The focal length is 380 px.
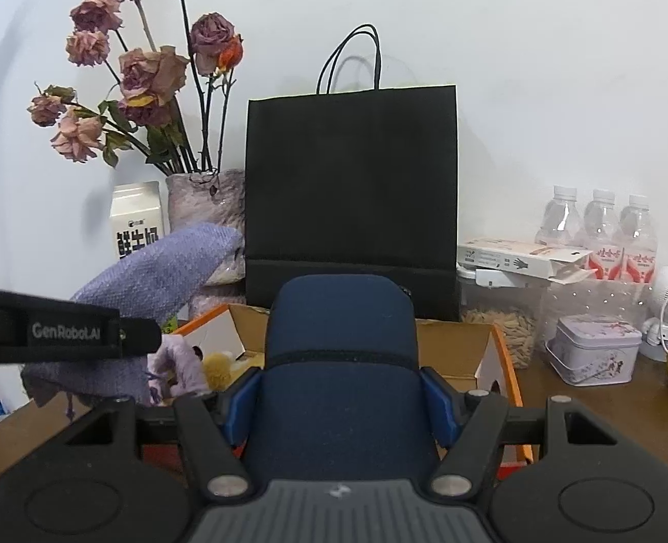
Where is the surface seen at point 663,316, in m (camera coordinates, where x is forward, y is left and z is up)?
(0.370, -0.448, -0.056)

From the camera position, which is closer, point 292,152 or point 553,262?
point 553,262

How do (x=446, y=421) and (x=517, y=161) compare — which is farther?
(x=517, y=161)

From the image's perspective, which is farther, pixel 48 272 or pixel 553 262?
pixel 48 272

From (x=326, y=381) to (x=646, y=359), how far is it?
1.731 ft

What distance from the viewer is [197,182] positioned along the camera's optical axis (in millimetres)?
437

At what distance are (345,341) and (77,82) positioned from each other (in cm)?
84.7

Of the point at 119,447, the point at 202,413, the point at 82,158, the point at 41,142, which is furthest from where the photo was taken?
the point at 41,142

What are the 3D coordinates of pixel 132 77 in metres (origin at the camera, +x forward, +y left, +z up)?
(0.337, 0.224, 0.215)

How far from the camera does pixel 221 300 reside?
0.491 meters

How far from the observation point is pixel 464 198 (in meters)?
0.488

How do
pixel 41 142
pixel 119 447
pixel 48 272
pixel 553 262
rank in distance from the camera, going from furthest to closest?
pixel 48 272, pixel 41 142, pixel 553 262, pixel 119 447

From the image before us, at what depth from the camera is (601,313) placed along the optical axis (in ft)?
1.366

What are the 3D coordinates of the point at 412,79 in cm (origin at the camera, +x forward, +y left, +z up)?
(46.6, -10.6, 26.4)

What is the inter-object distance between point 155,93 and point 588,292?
1.916 ft

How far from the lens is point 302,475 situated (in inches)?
3.55

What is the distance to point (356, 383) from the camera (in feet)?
0.393

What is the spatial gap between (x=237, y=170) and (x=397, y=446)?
1.403 ft

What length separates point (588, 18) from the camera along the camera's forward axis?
1.201 feet

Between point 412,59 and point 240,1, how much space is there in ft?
0.985

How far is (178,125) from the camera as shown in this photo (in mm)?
414

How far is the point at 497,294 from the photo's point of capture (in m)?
0.410

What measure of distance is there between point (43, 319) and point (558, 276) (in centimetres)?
40.9
